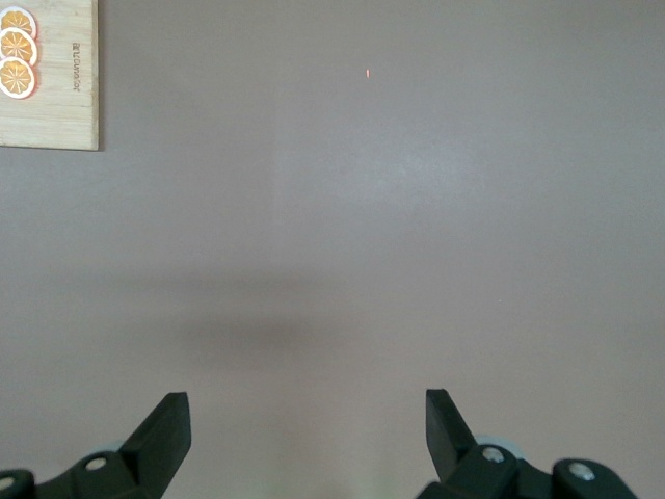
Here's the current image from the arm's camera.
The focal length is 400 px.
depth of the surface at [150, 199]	638 mm
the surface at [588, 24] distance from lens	604 mm
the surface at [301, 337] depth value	657 mm
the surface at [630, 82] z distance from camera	611 mm
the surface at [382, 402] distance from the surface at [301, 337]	174 mm
